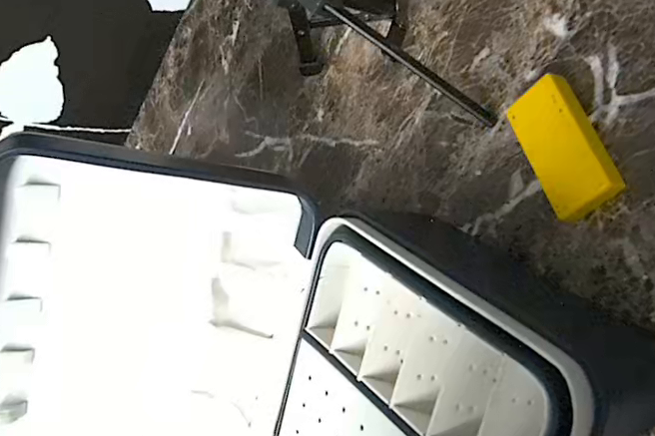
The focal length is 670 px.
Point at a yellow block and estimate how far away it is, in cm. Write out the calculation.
Location: (559, 140)
Endpoints: (529, 89), (596, 208)
Size in pixels = √((596 - 529)² + (208 - 89)²) = 137 px
Physical size ≈ 6.1 cm
Distance from the camera = focal length × physical size / size in pixels = 670 × 6.1 / 137 = 29.8 cm
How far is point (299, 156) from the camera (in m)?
0.483
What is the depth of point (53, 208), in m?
0.305
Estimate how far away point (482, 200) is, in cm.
35.5
